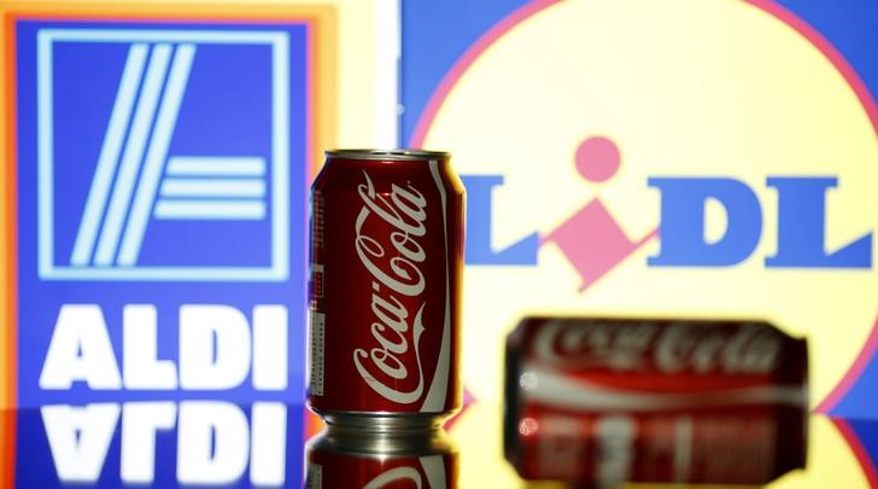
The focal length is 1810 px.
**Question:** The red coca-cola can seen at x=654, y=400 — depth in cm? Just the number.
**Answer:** 71.1

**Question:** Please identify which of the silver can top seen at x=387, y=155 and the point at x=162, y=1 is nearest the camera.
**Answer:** silver can top seen at x=387, y=155

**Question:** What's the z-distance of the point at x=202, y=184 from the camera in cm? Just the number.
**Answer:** 103.1

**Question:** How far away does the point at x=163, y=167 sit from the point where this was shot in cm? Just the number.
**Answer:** 103.2

